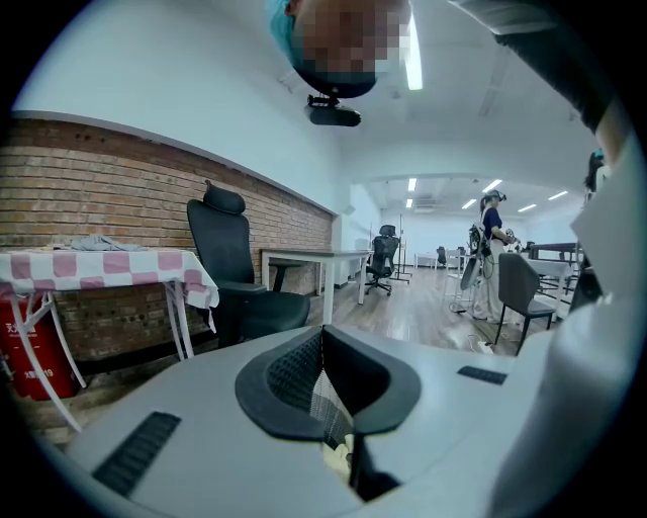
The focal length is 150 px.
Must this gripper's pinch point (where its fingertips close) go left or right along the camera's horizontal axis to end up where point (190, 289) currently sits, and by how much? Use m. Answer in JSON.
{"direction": "left", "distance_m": 0.465}

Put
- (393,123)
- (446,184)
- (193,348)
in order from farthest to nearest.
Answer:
(446,184) > (393,123) > (193,348)

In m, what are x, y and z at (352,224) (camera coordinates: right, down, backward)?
(0.643, -0.685, -3.126)

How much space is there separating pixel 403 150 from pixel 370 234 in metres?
2.565

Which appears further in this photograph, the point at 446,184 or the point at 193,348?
the point at 446,184

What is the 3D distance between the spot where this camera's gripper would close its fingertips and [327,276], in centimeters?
94.8

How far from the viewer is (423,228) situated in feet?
15.958

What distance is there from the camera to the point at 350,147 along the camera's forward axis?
2477 mm

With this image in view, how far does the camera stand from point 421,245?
16.238 ft

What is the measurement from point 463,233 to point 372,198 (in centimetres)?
353.8

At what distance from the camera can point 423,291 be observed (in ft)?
8.172

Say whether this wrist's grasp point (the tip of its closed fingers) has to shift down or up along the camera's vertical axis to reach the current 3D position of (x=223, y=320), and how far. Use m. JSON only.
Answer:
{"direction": "down", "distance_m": 0.186}

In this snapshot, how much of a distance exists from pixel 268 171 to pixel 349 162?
1.902m

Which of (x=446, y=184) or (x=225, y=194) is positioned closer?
(x=225, y=194)

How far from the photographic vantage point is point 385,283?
10.019 feet

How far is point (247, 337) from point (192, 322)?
660 millimetres

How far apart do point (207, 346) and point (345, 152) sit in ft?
11.012

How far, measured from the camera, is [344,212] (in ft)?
8.861

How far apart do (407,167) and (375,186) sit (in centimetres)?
197.2

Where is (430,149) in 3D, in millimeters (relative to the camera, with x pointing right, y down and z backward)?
(1755, -1742, -1859)

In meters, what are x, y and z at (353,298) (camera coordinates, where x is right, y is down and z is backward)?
(0.470, 0.628, -2.196)

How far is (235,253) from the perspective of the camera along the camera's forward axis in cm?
83.7

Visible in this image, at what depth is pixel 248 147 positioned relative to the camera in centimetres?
99.4

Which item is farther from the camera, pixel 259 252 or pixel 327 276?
pixel 259 252

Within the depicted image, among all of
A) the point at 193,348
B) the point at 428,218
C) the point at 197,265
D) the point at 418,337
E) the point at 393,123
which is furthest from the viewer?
the point at 428,218

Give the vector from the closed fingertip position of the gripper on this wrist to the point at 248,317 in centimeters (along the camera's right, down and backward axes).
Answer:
(-31.7, 20.2, -47.4)

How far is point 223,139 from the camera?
2.652 feet
